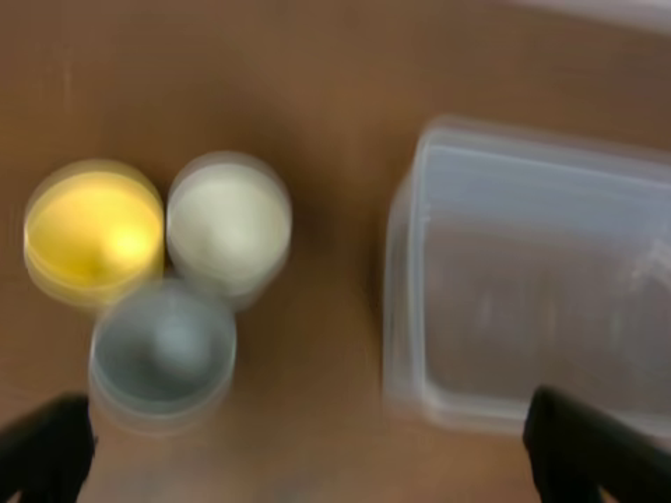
What distance is the white cup at (229, 222) from the camera at, in centimeters? A rough figure will do.
Answer:
about 29 centimeters
What's the distance to the grey cup at (164, 354) from the camera position, in centimeters? A rough figure will do.
Answer:
about 32 centimeters
Quick one: pixel (446, 70) or the yellow cup at (95, 232), which is farther out from the camera?
Answer:
pixel (446, 70)
How far away does pixel (661, 143) sit from the point where this was shot, in centimeters? A rough figure will do.
Answer:
about 49 centimeters
Could you estimate how far pixel (519, 229) is from the camera, in centimeters? A rough figure will do.
Answer:
about 42 centimeters
